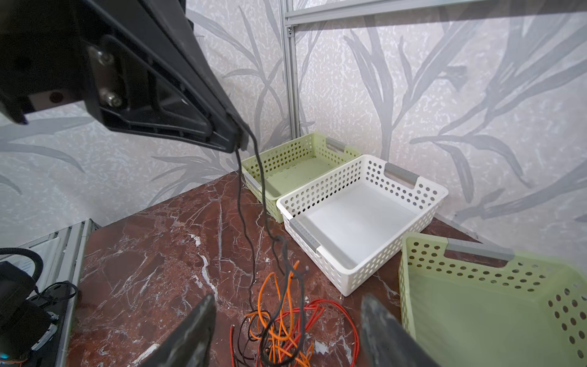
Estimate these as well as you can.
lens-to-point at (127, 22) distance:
8.5 centimeters
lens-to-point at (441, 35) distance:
38.3 centimeters
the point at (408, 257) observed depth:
36.2 centimeters
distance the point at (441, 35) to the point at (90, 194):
90.8 centimeters
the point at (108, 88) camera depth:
10.5 centimeters
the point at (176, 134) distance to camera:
11.4 centimeters
